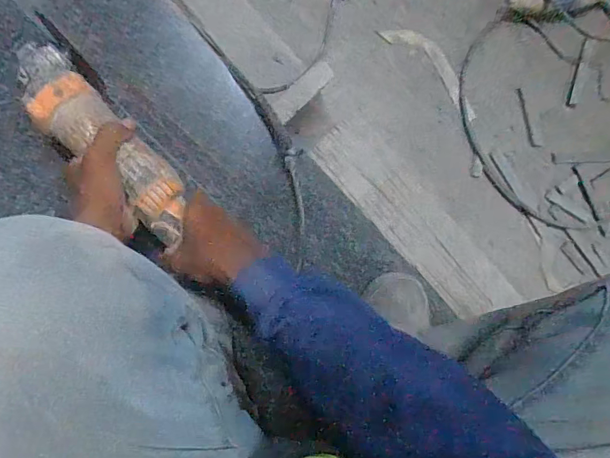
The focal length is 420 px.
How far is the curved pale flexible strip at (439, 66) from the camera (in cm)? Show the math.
Endpoints: (384, 30), (476, 117)
Real size: about 22.0 cm
Apparent size = sqrt((476 - 384)^2 + (117 - 30)^2) = 127 px
Depth = focal length * real size / apparent size = 420 * 22.0 / 127 = 72.8 cm
